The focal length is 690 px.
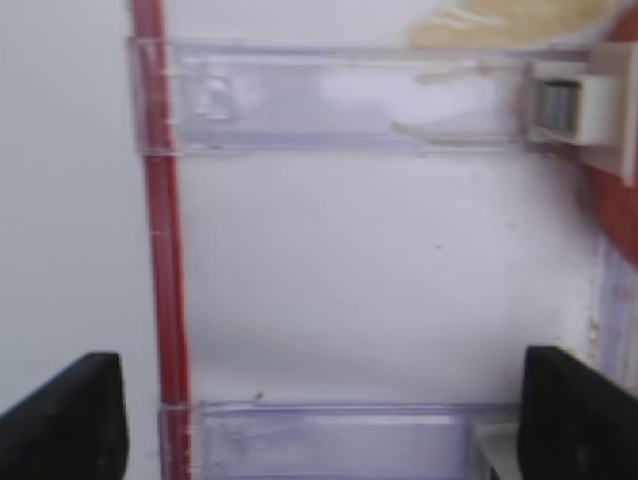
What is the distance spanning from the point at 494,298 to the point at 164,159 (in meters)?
0.131

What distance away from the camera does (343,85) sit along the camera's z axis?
0.778 feet

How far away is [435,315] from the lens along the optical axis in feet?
0.860

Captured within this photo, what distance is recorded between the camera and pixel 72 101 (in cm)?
23.5

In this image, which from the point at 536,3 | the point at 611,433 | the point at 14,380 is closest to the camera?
the point at 611,433

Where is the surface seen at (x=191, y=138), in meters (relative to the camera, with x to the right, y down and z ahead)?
(-0.044, -0.035, 0.240)

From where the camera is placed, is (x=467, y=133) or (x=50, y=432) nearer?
(x=50, y=432)

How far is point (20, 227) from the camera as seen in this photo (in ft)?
0.809

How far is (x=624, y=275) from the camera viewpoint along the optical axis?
0.856 feet

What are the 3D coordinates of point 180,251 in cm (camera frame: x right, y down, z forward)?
(-5.0, 0.4, 25.1)

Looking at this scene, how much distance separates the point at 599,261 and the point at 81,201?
0.622 feet

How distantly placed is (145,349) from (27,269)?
5.1 cm

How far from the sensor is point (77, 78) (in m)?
0.233

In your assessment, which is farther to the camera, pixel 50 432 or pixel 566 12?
pixel 566 12

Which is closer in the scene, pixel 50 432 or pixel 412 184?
pixel 50 432

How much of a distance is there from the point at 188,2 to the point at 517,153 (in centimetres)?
12.4

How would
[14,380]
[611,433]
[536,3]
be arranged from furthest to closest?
[14,380] > [536,3] > [611,433]

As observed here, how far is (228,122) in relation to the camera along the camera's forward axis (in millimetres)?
239

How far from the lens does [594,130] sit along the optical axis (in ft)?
0.655

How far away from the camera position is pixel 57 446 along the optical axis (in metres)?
0.092

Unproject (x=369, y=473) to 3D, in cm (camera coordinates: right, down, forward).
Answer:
(2.1, 9.4, 28.0)

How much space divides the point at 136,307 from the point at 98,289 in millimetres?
15

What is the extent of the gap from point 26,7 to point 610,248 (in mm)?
220
